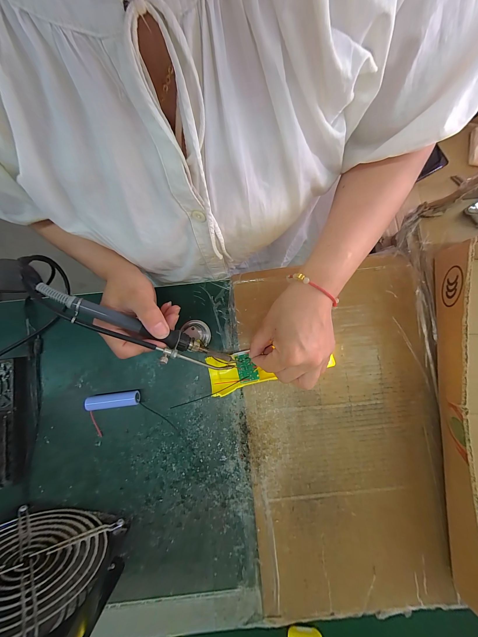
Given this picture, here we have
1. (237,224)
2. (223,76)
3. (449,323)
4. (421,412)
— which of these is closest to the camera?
(223,76)

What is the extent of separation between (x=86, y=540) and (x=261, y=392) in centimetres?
24.0

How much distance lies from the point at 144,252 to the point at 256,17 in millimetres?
187

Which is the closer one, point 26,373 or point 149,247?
point 149,247

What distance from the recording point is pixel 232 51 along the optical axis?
13.5 cm

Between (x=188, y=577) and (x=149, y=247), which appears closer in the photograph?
(x=149, y=247)

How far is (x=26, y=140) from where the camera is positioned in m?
0.159

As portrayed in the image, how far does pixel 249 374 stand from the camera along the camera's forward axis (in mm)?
287

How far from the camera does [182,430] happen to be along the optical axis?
0.303m

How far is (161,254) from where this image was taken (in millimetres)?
251

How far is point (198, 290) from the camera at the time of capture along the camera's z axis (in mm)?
332

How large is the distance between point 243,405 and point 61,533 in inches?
9.04

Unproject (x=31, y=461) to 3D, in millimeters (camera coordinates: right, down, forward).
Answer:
(-256, 177, 284)

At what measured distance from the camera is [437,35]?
14.4cm

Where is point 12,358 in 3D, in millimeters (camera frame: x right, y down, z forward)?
(-290, 52, 295)

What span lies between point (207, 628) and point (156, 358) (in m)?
0.312

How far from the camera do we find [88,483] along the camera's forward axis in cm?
28.6

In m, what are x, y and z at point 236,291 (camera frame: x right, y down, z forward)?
(-0.004, -0.039, 0.326)

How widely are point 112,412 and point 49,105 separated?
1.004ft

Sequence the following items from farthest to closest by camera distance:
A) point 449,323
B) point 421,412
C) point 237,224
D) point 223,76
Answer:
point 421,412 > point 449,323 > point 237,224 > point 223,76

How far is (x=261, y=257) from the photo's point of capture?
14.38 inches

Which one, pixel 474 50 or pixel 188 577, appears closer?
pixel 474 50

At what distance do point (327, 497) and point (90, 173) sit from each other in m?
0.418
